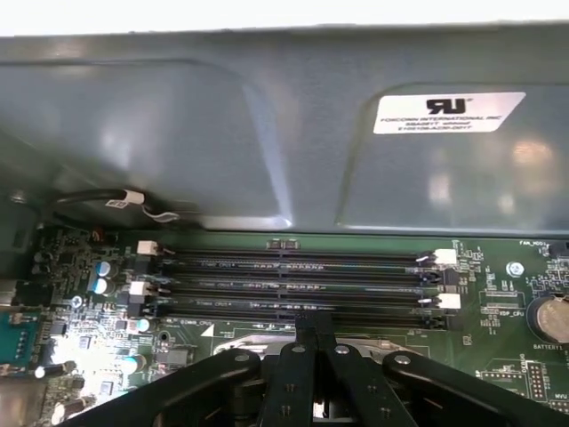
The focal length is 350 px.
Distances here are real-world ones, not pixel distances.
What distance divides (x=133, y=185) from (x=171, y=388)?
0.279 feet

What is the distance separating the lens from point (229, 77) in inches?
2.89

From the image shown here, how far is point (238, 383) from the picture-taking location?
101mm

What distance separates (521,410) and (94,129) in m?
0.13

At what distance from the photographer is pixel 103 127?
3.88 inches

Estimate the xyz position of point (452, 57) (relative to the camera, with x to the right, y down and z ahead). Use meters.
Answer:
(0.030, -0.029, 0.063)

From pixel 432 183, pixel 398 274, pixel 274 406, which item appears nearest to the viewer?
pixel 274 406

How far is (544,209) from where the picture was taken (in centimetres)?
14.3

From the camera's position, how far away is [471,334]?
16.9 cm

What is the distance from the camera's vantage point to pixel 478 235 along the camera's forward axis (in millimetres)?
179

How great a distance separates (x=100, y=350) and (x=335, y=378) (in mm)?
138

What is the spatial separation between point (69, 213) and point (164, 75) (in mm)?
116

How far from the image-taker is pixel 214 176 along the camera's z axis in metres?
0.13

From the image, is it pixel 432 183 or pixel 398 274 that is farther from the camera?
pixel 398 274

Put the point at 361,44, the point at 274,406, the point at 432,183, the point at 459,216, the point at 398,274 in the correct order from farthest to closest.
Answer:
the point at 398,274 → the point at 459,216 → the point at 432,183 → the point at 274,406 → the point at 361,44

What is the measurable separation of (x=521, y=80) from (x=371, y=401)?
76 millimetres

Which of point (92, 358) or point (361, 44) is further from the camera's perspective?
point (92, 358)

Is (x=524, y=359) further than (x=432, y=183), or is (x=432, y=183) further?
(x=524, y=359)

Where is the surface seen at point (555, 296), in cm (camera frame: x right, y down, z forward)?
(12.8, 3.8, 16.5)

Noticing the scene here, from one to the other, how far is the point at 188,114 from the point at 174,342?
130 millimetres

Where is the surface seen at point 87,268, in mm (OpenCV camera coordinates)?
(-109, 28, 193)

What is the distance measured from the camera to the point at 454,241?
18.1cm

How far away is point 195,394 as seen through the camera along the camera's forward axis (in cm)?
8.9
